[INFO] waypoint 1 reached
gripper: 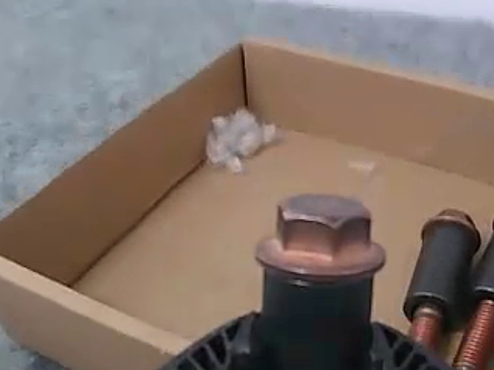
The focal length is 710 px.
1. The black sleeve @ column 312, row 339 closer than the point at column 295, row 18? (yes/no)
yes
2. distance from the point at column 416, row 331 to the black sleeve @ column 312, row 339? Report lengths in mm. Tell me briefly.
Just about 120 mm.
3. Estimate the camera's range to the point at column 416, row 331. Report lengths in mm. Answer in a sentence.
It's 224 mm away.
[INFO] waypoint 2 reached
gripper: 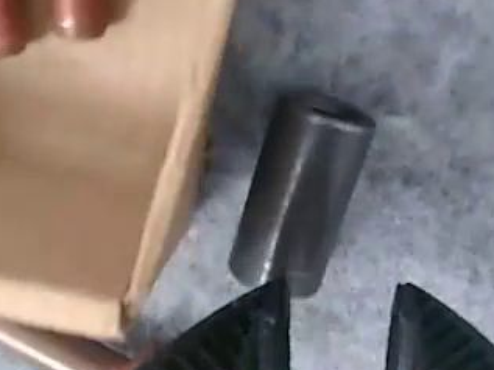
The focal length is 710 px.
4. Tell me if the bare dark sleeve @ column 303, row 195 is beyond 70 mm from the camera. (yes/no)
yes
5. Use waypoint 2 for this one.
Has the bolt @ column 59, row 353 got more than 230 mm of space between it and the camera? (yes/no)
no
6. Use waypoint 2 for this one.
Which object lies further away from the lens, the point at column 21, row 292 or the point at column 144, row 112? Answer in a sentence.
My answer is the point at column 144, row 112.
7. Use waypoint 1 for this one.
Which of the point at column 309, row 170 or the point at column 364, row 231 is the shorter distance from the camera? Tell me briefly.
Closer: the point at column 364, row 231
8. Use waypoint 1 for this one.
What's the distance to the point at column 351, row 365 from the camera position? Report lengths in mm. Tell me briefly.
118 mm from the camera.
